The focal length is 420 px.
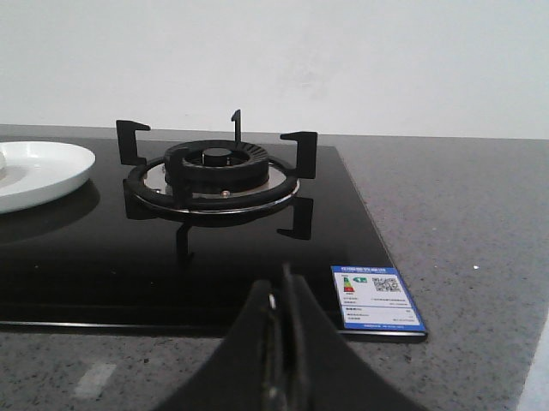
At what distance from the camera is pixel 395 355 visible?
0.221 m

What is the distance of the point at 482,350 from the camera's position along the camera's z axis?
228 mm

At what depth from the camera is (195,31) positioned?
65.1cm

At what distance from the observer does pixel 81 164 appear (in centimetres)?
46.1

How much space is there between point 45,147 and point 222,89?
279 millimetres

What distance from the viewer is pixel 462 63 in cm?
64.7

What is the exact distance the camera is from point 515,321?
25.2cm

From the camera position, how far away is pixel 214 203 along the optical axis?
36.7 cm

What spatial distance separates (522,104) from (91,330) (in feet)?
2.281

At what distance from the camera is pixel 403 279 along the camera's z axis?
29.2cm

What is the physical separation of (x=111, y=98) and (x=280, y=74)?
28.4cm

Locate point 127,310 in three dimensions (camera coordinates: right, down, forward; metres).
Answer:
(-0.087, 0.066, 0.243)

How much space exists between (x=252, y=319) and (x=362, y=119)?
0.635 meters

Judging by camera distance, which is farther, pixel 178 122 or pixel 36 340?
pixel 178 122

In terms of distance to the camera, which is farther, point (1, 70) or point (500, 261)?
point (1, 70)

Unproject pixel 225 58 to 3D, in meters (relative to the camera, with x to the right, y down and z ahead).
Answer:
(-0.083, -0.217, 0.660)

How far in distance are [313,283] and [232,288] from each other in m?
0.053

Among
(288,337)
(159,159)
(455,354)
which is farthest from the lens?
(159,159)

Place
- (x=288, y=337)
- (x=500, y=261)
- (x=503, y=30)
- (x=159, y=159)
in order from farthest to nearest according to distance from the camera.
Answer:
(x=503, y=30) > (x=159, y=159) > (x=500, y=261) > (x=288, y=337)

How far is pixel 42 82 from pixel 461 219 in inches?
26.14

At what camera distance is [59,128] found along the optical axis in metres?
0.698

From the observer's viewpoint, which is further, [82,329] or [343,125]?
[343,125]

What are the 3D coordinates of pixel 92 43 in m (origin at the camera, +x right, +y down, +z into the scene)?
(-0.292, -0.242, 0.668)
